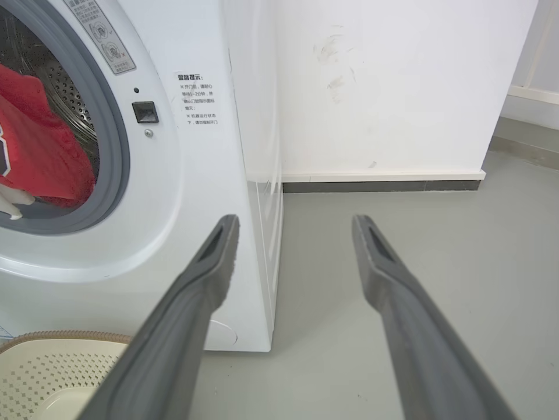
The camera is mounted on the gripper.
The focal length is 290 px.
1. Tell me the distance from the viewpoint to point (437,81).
The depth is 775 millimeters.
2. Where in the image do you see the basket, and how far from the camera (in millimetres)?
(55,337), 470 millimeters
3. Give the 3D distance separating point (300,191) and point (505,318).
690 millimeters or so.
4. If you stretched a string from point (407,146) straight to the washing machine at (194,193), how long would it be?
Straight line: 781 millimeters.
